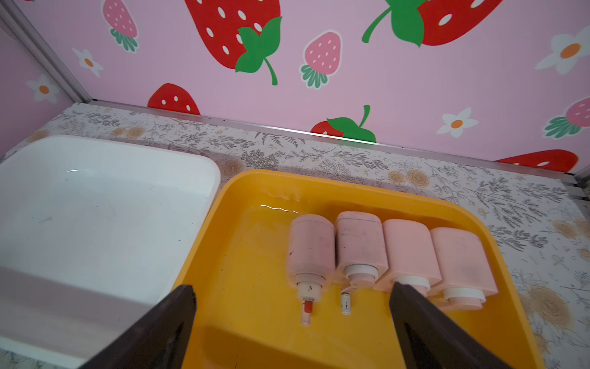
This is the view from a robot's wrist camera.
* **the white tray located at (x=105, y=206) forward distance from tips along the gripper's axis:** 238 millimetres
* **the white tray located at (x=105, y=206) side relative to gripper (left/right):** Left
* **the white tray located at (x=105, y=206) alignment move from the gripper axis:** Left by 326 millimetres, down by 110 millimetres
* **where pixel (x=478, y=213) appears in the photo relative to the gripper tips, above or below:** Above
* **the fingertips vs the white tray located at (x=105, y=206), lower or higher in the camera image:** Lower
